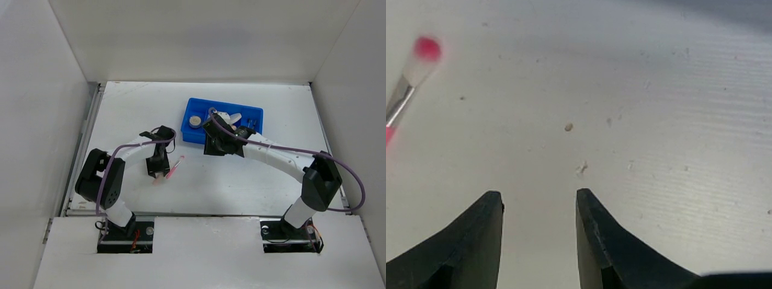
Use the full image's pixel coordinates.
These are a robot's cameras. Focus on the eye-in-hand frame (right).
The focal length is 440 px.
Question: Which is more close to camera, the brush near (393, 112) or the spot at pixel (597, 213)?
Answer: Should be the spot at pixel (597, 213).

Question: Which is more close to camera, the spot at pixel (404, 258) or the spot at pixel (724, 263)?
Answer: Should be the spot at pixel (404, 258).

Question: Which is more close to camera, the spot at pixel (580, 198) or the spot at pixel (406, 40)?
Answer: Should be the spot at pixel (580, 198).

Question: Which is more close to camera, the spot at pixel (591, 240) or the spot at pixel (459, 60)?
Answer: Should be the spot at pixel (591, 240).

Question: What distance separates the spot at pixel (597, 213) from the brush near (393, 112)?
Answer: Just about 20.7 centimetres.

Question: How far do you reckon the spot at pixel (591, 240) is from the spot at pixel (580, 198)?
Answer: approx 3.3 centimetres

